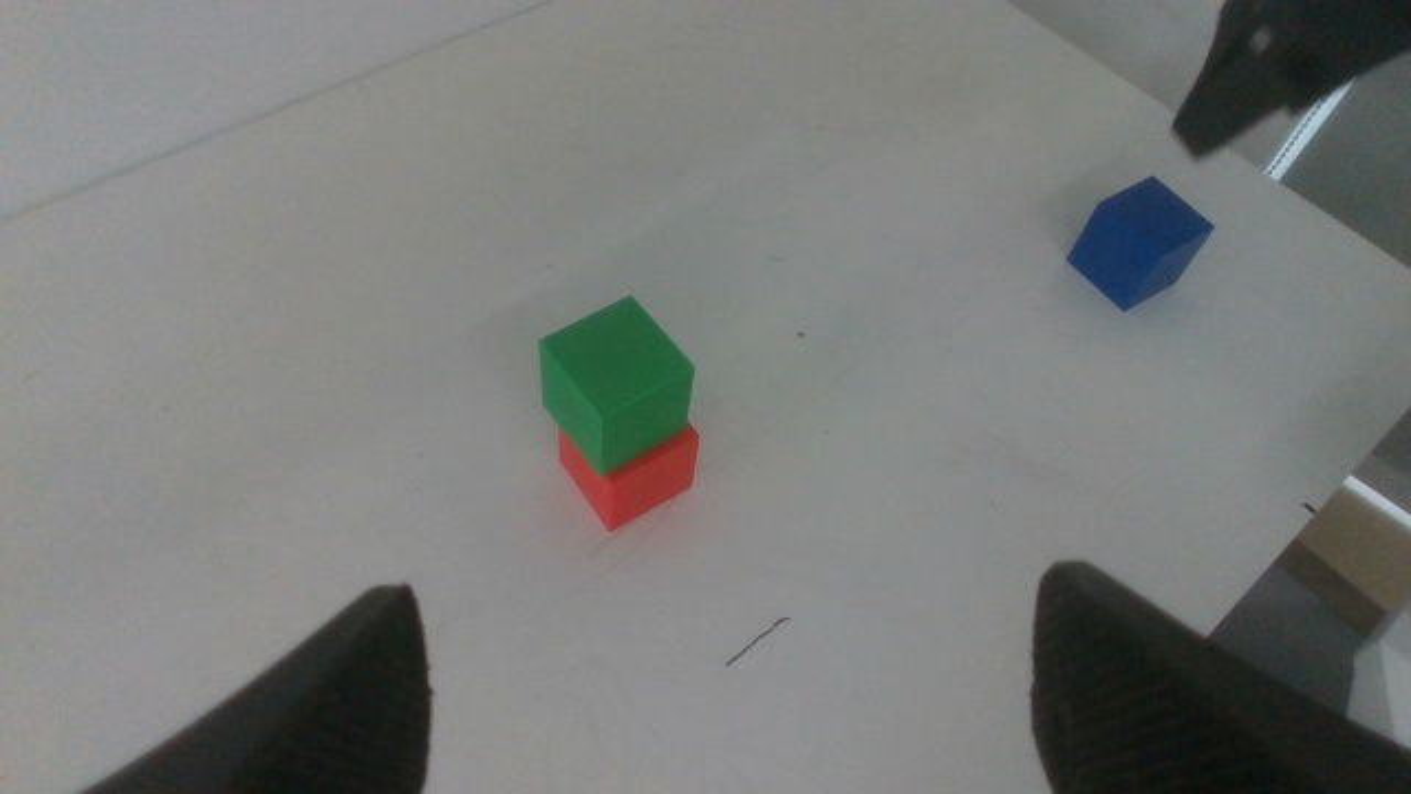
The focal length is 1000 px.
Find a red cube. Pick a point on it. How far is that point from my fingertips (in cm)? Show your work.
Where the fingertips would meet: pixel (738, 657), depth: about 11.9 cm
Red cube: pixel (625, 492), depth: about 48.9 cm
Ahead = object depth - fingertip depth = 48.9 - 11.9 = 37.0 cm
Right of the fingertips: about -4.3 cm
Down from the fingertips: about 1.6 cm
Distance = sqrt(ahead^2 + right^2 + down^2) = sqrt(37.0^2 + (-4.3)^2 + 1.6^2) = 37.3 cm
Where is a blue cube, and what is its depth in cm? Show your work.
Location: (1143, 234)
Opposite edges: (1097, 209), (1179, 276)
Span in the image = sqrt((1179 - 1097)^2 + (276 - 209)^2) = 106 px
Actual span: about 6.8 cm
Distance from the camera = focal length * actual span / span in the image = 1000 * 6.8 / 106 = 64.2 cm
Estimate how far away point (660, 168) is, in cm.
70.4
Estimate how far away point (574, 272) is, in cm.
63.4
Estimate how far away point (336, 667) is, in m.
0.095
